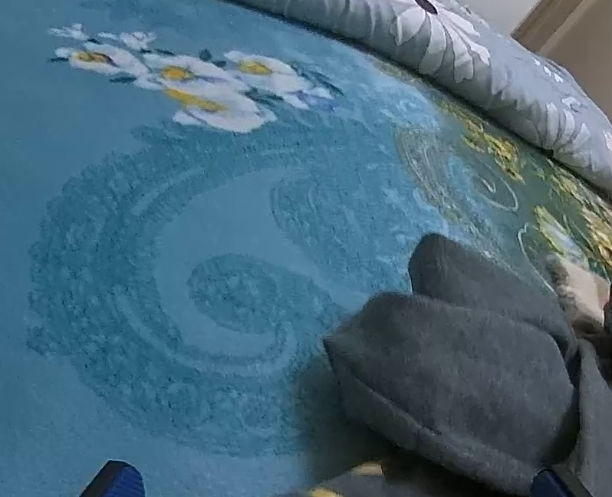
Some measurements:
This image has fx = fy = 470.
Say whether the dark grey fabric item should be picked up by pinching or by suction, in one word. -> Pinching
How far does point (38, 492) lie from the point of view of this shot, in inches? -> 4.5 in
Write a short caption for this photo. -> Grey garment on a floral blanket
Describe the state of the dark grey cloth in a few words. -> Crumpled in a heap
